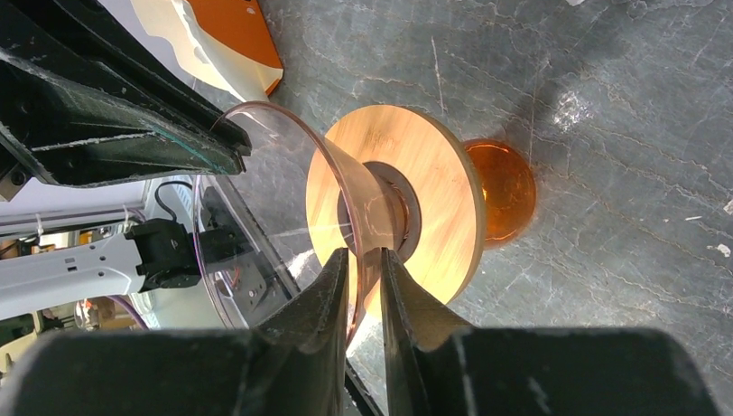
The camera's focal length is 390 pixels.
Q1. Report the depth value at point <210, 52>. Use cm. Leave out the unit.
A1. 40

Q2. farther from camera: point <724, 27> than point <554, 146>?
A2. nope

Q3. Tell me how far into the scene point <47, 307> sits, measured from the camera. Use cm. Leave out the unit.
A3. 41

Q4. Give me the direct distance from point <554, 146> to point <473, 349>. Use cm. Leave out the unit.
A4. 28

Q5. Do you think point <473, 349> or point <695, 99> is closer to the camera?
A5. point <473, 349>

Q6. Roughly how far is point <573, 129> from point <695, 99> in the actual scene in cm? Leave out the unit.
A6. 7

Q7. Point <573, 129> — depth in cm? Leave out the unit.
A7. 27

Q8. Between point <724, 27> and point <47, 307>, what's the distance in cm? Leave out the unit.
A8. 61

